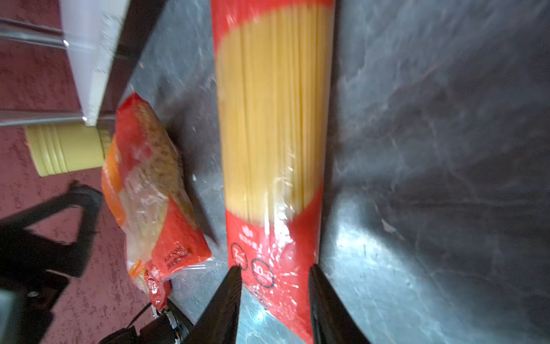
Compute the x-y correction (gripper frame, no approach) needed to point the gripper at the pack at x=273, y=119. right: 3 mm / up: 63 mm
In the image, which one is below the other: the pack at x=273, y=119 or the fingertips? the fingertips
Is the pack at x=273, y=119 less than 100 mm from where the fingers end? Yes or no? yes
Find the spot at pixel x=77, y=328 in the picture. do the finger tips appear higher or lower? higher
